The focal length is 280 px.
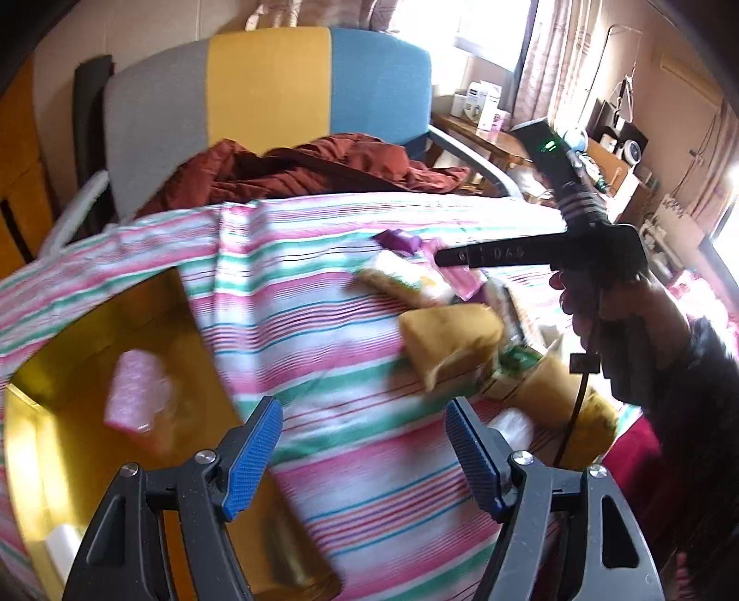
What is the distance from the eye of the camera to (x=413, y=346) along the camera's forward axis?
22.6cm

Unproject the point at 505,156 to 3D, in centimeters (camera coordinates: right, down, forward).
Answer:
(50.5, -58.8, 78.6)

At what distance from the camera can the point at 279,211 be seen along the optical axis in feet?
1.20

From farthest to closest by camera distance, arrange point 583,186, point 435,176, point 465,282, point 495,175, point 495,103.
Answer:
point 495,103
point 495,175
point 435,176
point 465,282
point 583,186

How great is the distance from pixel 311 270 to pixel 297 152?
12.38 inches

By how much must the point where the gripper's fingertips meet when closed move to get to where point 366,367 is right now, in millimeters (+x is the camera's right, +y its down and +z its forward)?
(3, 3, 110)

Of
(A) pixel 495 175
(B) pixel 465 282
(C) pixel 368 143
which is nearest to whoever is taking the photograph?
(B) pixel 465 282

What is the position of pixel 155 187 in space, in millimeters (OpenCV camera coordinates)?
(-666, -438, 655)

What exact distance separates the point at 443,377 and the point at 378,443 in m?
0.08

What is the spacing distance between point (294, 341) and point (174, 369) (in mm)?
114

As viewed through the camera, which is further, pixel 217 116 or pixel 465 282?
pixel 217 116

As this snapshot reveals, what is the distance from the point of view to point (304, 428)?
0.651 ft

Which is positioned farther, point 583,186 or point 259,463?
point 583,186

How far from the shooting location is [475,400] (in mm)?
234

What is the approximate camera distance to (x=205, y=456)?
7.1cm

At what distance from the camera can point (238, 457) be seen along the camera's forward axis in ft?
0.24

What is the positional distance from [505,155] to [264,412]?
3.522 feet

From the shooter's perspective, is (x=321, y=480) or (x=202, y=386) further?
(x=202, y=386)

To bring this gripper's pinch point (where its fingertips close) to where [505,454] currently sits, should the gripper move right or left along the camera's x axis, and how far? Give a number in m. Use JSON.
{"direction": "right", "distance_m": 0.045}

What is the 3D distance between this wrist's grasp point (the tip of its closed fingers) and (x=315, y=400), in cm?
9.4

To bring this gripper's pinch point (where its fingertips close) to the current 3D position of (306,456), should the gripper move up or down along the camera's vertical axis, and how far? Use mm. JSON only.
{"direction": "down", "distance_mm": 61}

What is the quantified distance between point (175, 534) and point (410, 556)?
0.17 metres

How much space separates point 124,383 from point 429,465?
0.25m

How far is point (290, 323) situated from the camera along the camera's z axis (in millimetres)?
253

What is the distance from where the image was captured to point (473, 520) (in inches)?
6.54

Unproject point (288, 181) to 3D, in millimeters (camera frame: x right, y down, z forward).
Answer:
(-133, -253, 450)

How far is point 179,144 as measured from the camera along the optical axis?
1.969 feet
